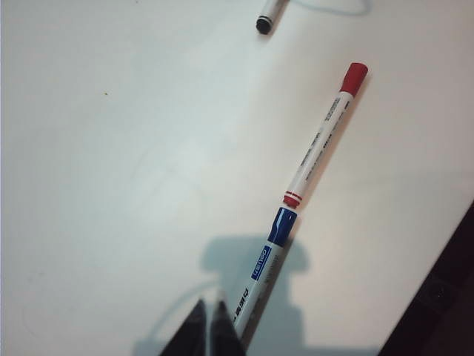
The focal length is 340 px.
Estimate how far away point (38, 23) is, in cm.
41.1
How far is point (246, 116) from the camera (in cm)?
32.8
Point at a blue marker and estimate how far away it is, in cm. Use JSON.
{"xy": [269, 259], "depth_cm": 27.3}
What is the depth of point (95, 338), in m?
0.297
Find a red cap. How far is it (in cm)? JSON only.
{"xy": [356, 73], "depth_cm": 30.4}
